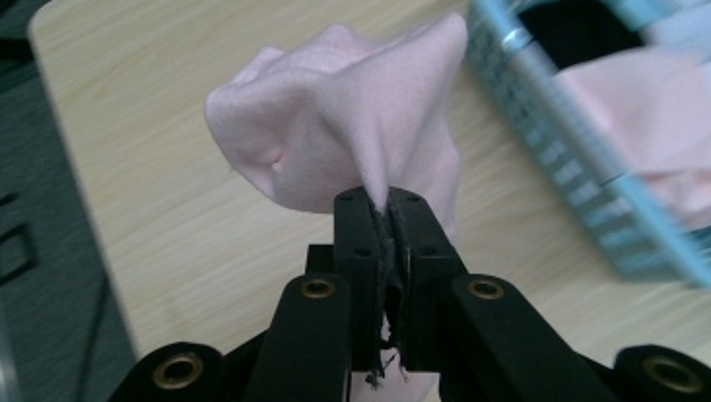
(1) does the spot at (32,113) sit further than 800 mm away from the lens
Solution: Yes.
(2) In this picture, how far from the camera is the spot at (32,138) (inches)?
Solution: 42.8 in.
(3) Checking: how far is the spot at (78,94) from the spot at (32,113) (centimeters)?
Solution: 102.6 cm.
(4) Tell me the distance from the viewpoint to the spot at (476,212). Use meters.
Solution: 0.285 m.
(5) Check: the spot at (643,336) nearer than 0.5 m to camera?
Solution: Yes.
